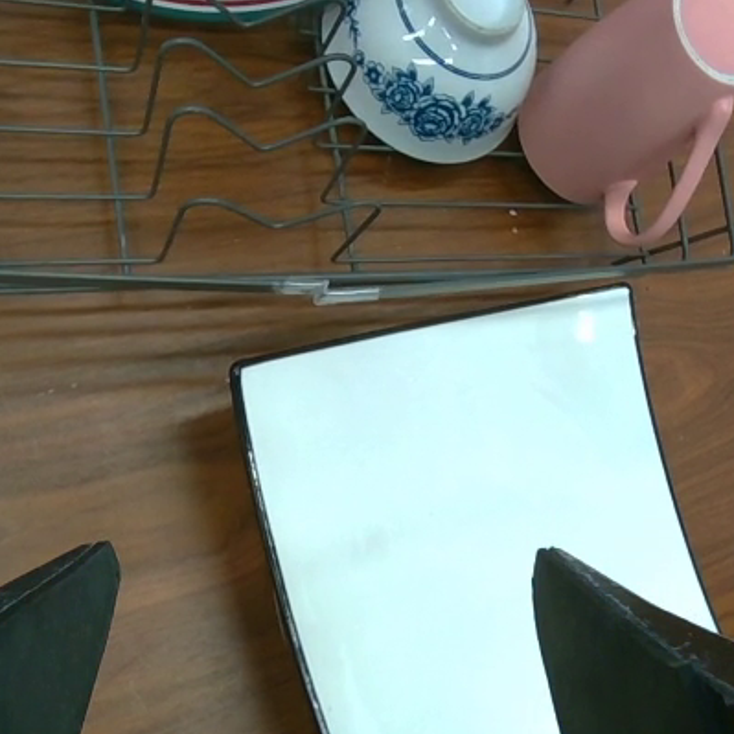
> To approach the dish rack at 45,140, should a gripper at the image's centre head left or right in the picture?
left
> Would shifting the gripper to the left, as the camera sees it, shrink its sideways misalignment with the mug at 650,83?
no
